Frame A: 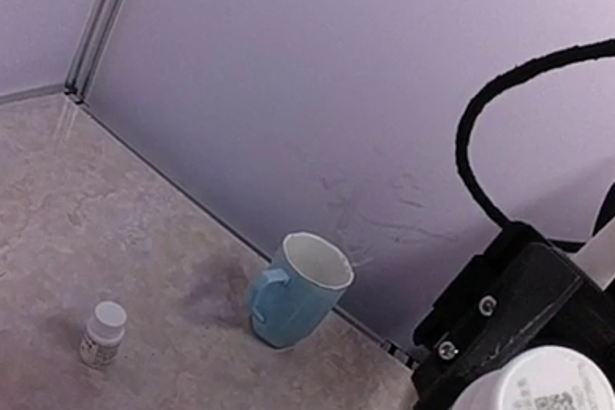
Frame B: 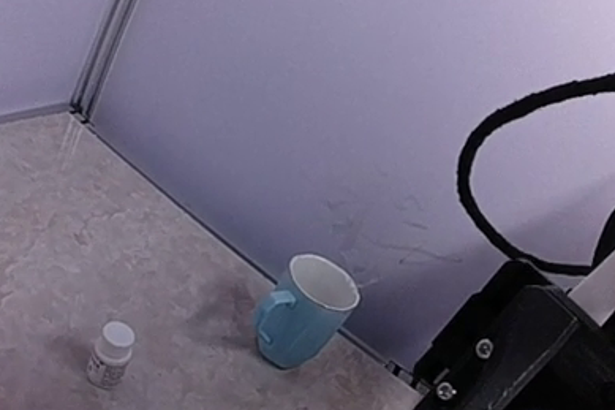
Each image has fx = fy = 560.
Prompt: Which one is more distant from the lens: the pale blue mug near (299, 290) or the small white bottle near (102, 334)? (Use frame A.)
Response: pale blue mug

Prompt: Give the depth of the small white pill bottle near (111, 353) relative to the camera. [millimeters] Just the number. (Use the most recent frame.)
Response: 433

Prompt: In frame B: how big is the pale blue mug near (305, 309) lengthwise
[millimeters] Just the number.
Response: 128

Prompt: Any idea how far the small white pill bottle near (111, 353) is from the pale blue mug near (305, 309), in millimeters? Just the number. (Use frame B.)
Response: 195

